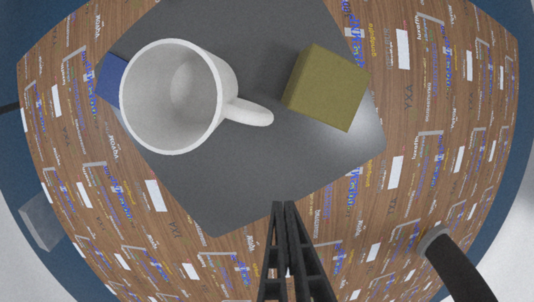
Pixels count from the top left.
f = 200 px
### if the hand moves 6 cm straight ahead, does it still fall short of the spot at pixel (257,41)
yep

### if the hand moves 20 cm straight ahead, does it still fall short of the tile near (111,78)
nope

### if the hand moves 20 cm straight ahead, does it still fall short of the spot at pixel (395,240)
nope

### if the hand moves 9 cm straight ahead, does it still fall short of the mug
yep

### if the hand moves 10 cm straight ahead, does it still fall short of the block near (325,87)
nope

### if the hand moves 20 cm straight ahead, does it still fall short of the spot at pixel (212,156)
nope

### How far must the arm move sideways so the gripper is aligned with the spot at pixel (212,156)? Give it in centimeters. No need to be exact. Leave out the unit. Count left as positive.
+7

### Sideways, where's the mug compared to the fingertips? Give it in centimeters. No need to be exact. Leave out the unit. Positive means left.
+9

